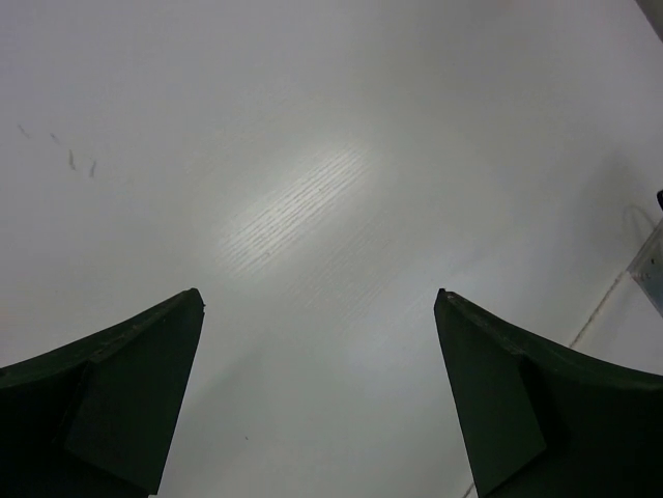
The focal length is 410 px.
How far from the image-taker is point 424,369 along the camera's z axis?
41.0cm

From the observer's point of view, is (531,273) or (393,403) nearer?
(393,403)

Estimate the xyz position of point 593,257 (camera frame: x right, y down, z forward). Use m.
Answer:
(0.325, 0.011, 0.507)

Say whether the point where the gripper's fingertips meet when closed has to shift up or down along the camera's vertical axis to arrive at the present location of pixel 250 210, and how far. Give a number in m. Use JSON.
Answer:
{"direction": "up", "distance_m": 0.054}

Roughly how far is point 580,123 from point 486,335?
0.547m

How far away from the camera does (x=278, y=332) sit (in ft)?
1.203

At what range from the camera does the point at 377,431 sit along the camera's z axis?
0.386m

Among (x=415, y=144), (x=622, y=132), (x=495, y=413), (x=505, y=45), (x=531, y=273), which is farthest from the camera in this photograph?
(x=622, y=132)

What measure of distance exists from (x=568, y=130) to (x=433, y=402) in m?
0.384

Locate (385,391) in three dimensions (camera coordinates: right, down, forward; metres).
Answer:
(0.049, 0.138, 0.394)

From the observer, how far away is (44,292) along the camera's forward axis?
1.022 ft

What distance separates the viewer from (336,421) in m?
0.374

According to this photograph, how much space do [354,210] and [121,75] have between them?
240 mm

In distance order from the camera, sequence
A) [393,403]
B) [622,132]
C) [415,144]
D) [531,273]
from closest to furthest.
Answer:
[393,403]
[415,144]
[531,273]
[622,132]

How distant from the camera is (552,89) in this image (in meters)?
0.519

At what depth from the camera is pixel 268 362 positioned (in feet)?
1.183

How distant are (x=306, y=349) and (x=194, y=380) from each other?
0.326ft

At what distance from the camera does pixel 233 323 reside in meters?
0.355

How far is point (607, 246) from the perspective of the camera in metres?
0.518

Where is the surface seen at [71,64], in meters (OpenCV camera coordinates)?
(-0.221, -0.155, 0.337)

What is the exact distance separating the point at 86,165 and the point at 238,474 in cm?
28.8

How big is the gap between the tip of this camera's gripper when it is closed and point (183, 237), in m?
0.238

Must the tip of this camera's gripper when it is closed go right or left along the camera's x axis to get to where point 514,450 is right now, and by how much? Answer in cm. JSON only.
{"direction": "right", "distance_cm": 4.5}

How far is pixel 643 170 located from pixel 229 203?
56.3cm

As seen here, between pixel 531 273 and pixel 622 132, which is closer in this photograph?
pixel 531 273

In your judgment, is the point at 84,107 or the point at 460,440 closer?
the point at 84,107

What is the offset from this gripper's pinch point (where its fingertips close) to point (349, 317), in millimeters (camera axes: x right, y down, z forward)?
(20, 47, 241)
